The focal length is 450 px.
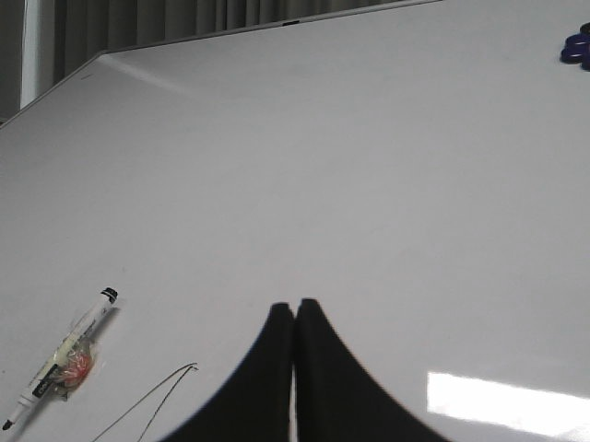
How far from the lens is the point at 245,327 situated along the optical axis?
1.289 ft

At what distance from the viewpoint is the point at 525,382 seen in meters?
0.29

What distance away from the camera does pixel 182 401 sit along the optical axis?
365mm

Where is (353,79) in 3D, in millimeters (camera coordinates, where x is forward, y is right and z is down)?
(629, 76, -183)

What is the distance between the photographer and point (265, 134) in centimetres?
59.9

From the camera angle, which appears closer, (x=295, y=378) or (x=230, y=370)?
(x=295, y=378)

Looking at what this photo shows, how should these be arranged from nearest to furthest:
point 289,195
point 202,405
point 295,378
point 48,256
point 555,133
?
point 295,378
point 202,405
point 555,133
point 289,195
point 48,256

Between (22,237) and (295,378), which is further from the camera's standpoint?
(22,237)

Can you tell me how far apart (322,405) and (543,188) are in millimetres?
378

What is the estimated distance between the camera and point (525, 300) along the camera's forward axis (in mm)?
325

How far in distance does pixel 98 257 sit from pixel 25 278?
98mm

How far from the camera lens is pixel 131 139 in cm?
71.6

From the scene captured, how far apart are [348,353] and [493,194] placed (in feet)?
1.15

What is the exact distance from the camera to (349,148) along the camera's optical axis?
0.52 metres

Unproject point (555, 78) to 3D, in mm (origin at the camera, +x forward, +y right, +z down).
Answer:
(481, 271, -140)

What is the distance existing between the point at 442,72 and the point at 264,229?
306 millimetres

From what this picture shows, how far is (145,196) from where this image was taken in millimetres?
585

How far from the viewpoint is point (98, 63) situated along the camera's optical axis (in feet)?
3.56

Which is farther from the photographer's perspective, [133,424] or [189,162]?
[189,162]

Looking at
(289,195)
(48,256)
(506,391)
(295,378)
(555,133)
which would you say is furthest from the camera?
(48,256)

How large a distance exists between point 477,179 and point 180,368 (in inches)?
12.32

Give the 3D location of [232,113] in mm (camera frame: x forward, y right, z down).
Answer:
(672, -98, -145)

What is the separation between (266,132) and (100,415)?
1.237 feet
